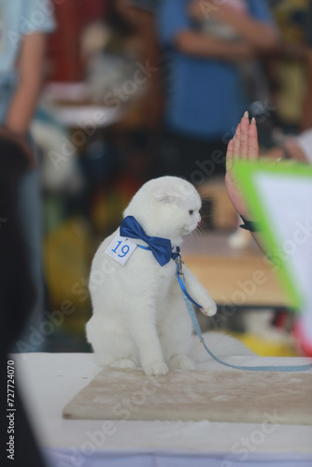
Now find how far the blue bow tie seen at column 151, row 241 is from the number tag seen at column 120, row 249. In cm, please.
Straight line: 5.4 centimetres.
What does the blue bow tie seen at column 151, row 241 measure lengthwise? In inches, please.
I'd put the blue bow tie seen at column 151, row 241 at 3.9 inches.
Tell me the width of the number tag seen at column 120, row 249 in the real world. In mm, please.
46 millimetres, roughly.
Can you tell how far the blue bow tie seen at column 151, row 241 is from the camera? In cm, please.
Looks like 167.1 centimetres.
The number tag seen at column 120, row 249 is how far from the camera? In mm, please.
Its depth is about 1679 millimetres.
